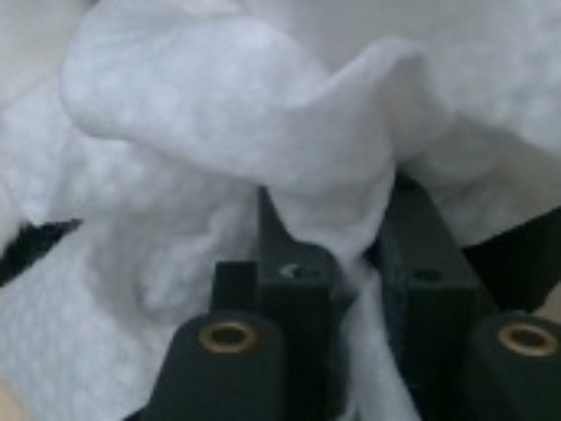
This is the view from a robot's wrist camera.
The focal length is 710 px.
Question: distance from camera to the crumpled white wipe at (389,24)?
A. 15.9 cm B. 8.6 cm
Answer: B

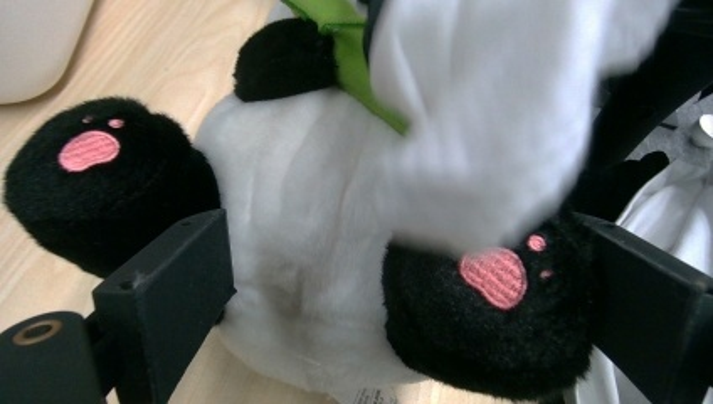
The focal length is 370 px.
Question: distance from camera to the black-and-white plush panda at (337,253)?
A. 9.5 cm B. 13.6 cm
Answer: A

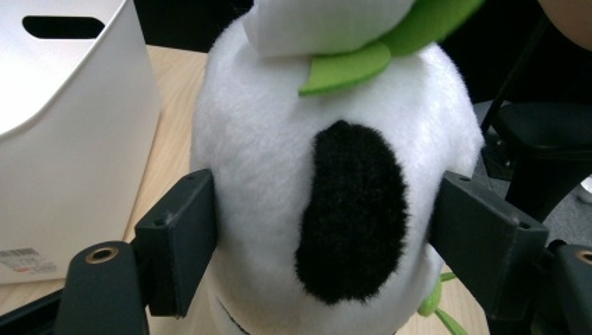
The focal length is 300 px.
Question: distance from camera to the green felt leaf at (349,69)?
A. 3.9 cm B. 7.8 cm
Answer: B

